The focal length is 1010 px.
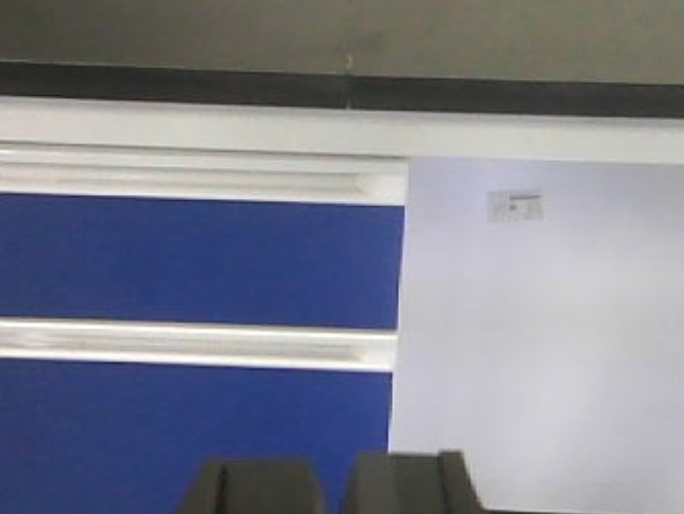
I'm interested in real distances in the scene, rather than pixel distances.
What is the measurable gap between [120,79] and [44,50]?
58 mm

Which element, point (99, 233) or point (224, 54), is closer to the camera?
point (224, 54)

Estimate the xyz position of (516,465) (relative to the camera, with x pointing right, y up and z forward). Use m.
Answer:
(0.216, -0.258, 1.259)

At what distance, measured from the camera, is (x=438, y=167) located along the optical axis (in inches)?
41.89

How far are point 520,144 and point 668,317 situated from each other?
55.4 centimetres

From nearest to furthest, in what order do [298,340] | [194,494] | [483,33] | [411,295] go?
[194,494], [483,33], [298,340], [411,295]

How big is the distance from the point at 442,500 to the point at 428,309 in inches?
41.53

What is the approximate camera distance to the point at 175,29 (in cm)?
70.9

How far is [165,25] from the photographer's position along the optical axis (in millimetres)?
717

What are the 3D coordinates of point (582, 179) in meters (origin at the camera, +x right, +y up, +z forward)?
(0.250, 0.080, 1.064)

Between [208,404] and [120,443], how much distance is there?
8.6cm

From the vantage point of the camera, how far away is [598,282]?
1125 millimetres

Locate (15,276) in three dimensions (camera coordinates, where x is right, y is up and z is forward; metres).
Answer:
(-0.241, -0.015, 0.751)

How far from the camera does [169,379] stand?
2.601 feet

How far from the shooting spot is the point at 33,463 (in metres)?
0.840

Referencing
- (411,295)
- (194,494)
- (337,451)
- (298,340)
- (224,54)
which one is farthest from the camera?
(411,295)

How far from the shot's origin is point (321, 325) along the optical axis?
76.1cm

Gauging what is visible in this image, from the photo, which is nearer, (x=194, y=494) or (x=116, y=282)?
(x=194, y=494)

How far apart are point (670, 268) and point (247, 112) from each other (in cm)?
62.5

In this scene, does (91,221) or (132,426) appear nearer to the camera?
(91,221)

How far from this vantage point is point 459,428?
1.235m

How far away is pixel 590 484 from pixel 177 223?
0.757m

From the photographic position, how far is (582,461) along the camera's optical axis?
1251 mm
